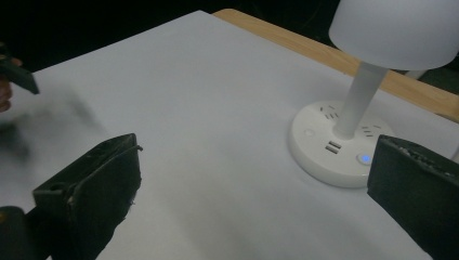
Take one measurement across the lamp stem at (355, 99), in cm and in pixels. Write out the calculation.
Physical size: about 2.1 cm
Edge pixels: (348, 96), (367, 105)
Size in pixels = sqrt((367 - 348)^2 + (105 - 96)^2) = 21 px
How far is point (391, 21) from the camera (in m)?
0.149
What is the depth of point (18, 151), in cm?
30.5
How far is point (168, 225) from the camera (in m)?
0.236
